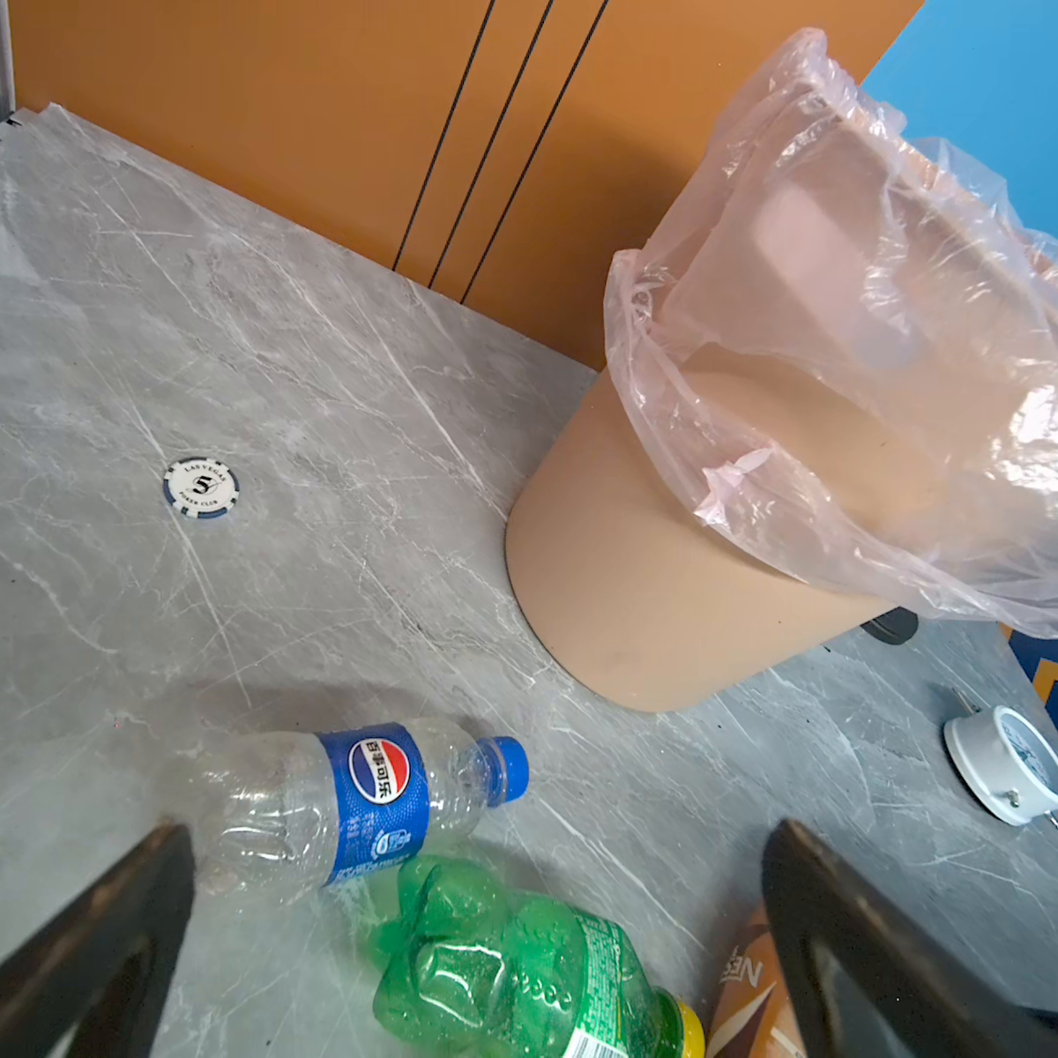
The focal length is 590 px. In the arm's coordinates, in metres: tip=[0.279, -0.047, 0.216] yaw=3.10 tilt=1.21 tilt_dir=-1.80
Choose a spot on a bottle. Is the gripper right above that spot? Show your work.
Bottle: pixel (304, 809)
Spot straight below the gripper: (241, 980)
Error right in the image ≈ 0.001 m
Error up in the image ≈ 0.044 m
Image right, in the arm's axes = (cos(yaw), sin(yaw)) = (cos(3.10), sin(3.10)) = (-0.999, 0.042)
Image up, in the arm's axes = (-sin(yaw), cos(yaw)) = (-0.042, -0.999)
Move = error right × image right + error up × image up = 0.001 × (-0.999, 0.042) + 0.044 × (-0.042, -0.999) = (-0.003, -0.044) m
Target = tip + move = (0.279, -0.047) + (-0.003, -0.044) = (0.276, -0.091) m
Distance to move = √((-0.003)² + (-0.044)²) = 0.044 m
Lined up (within 0.02 m)? 0.044 ≥ 0.02, so no
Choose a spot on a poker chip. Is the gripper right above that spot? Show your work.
Poker chip: pixel (198, 482)
Spot straight below the gripper: (241, 980)
Error right in the image ≈ -0.077 m
Error up in the image ≈ 0.216 m
Image right, in the arm's axes = (cos(yaw), sin(yaw)) = (cos(3.10), sin(3.10)) = (-0.999, 0.042)
Image up, in the arm's axes = (-sin(yaw), cos(yaw)) = (-0.042, -0.999)
Move = error right × image right + error up × image up = -0.077 × (-0.999, 0.042) + 0.216 × (-0.042, -0.999) = (0.068, -0.219) m
Target = tip + move = (0.279, -0.047) + (0.068, -0.219) = (0.347, -0.266) m
Distance to move = √(0.068² + (-0.219)²) = 0.229 m
Lined up (within 0.02 m)? 0.229 ≥ 0.02, so no
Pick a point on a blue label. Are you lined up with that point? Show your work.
Blue label: pixel (375, 755)
Spot straight below the gripper: (241, 980)
Error right in the image ≈ 0.027 m
Error up in the image ≈ 0.068 m
Image right, in the arm's axes = (cos(yaw), sin(yaw)) = (cos(3.10), sin(3.10)) = (-0.999, 0.042)
Image up, in the arm's axes = (-sin(yaw), cos(yaw)) = (-0.042, -0.999)
Move = error right × image right + error up × image up = 0.027 × (-0.999, 0.042) + 0.068 × (-0.042, -0.999) = (-0.030, -0.067) m
Target = tip + move = (0.279, -0.047) + (-0.030, -0.067) = (0.249, -0.114) m
Distance to move = √((-0.030)² + (-0.067)²) = 0.073 m
Lined up (within 0.02 m)? 0.073 ≥ 0.02, so no
